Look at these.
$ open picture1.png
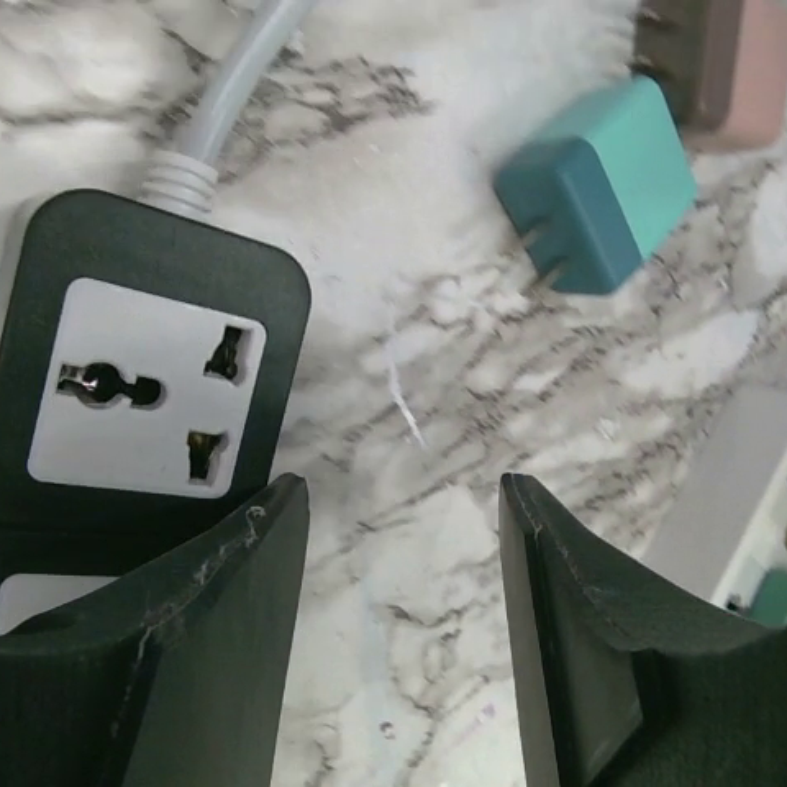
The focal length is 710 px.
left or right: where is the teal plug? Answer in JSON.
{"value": "right"}
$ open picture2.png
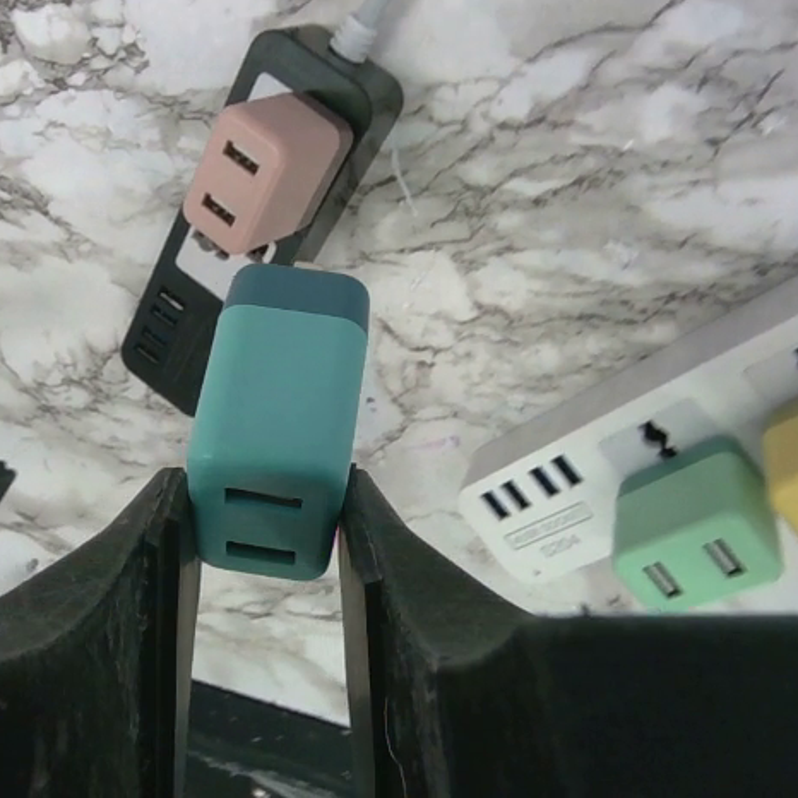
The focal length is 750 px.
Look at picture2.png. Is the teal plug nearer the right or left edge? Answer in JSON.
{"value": "left"}
